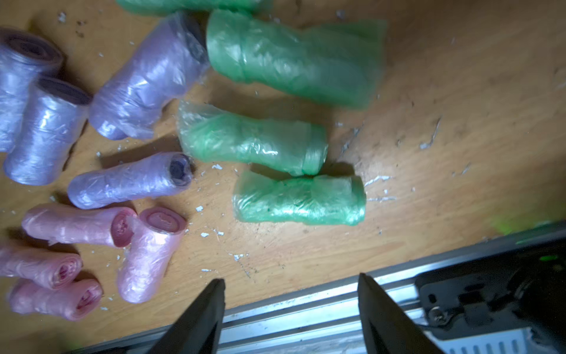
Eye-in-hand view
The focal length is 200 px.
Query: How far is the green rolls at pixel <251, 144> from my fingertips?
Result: 9.3 cm
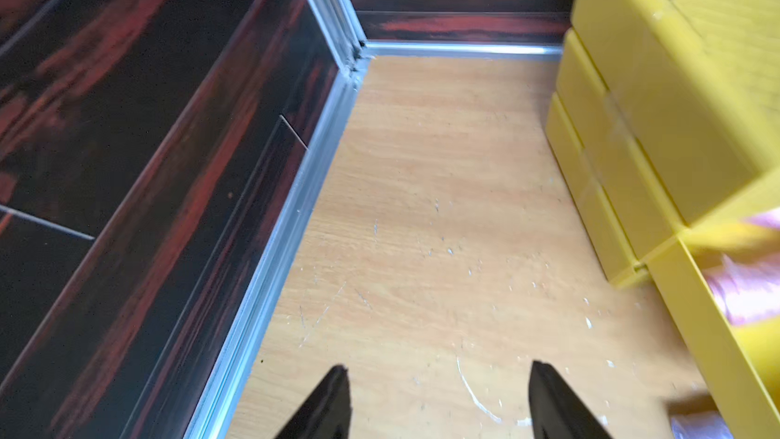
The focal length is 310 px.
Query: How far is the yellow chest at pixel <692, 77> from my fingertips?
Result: 20.1 cm
